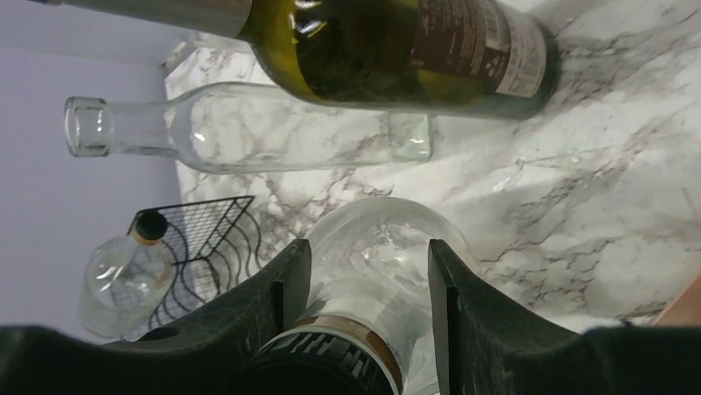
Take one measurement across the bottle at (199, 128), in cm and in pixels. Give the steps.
True size ≈ 26.3 cm
Opposite edges: (65, 128), (429, 128)
Apparent size = 429 − 65 = 364 px
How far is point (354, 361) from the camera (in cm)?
9.2
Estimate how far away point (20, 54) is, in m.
0.68
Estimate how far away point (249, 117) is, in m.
0.25
